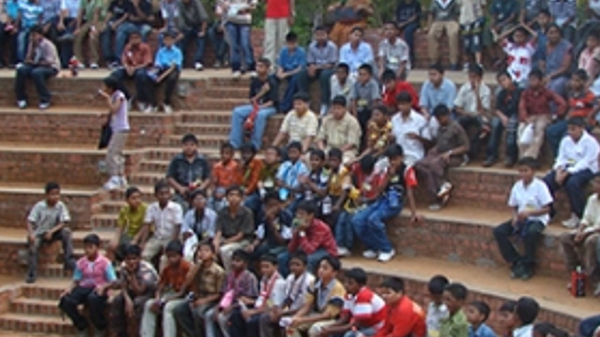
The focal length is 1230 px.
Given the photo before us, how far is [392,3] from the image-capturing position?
84.0 ft

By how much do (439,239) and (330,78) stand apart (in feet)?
13.2

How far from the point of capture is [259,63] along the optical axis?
58.5 feet

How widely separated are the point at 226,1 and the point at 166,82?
1815 millimetres

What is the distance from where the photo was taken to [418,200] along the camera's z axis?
1551 cm

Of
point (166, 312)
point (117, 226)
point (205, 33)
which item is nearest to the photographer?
point (166, 312)

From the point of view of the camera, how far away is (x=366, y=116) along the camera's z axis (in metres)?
16.4

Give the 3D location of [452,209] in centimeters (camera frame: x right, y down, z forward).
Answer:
(189, 51, 1514)

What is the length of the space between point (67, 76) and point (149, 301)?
753 cm

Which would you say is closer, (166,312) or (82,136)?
(166,312)

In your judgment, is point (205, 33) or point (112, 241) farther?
point (205, 33)

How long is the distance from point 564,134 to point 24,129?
8.92m

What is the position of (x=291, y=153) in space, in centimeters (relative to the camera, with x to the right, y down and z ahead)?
(-11, -19, 1535)

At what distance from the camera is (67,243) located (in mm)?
15985

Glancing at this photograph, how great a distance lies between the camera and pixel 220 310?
1356 cm

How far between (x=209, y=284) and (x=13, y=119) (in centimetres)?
704

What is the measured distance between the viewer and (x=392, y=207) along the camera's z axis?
14.6 metres

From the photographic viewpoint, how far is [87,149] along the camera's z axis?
18.6m

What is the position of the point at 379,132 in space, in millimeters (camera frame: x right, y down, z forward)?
(1013, -464, 15625)

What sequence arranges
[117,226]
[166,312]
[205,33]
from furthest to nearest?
[205,33] > [117,226] > [166,312]

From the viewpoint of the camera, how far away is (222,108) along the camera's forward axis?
62.7 feet

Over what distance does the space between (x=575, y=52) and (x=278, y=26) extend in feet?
16.3

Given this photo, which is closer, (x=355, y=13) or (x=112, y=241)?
(x=112, y=241)
